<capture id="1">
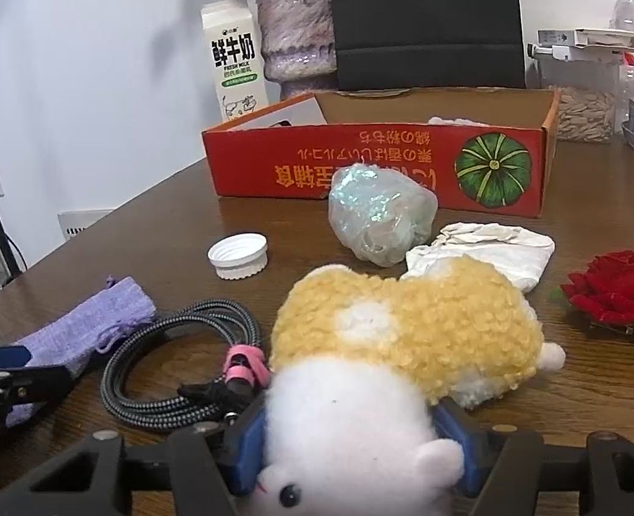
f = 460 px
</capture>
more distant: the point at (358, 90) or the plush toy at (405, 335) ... The point at (358, 90).
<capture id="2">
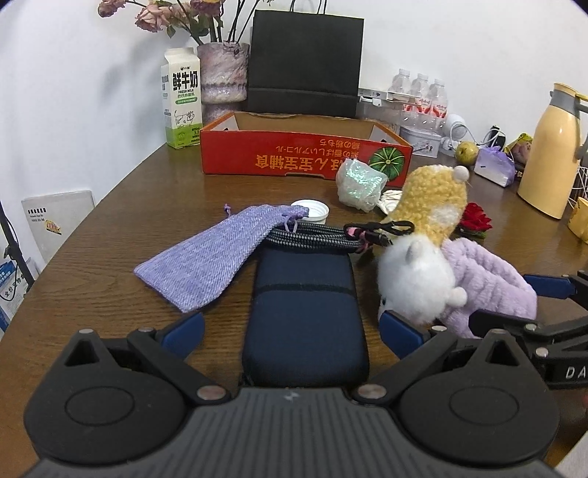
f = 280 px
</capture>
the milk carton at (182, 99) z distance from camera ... 485 mm.
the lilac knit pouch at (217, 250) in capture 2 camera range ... 219 mm.
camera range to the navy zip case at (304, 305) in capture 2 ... 166 mm.
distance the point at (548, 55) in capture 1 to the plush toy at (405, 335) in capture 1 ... 489 mm.
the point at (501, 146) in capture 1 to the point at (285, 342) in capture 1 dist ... 240 mm.
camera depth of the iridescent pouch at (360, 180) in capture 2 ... 296 mm.
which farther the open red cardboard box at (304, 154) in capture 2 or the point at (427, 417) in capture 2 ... The open red cardboard box at (304, 154) in capture 2.
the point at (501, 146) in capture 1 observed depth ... 304 mm.
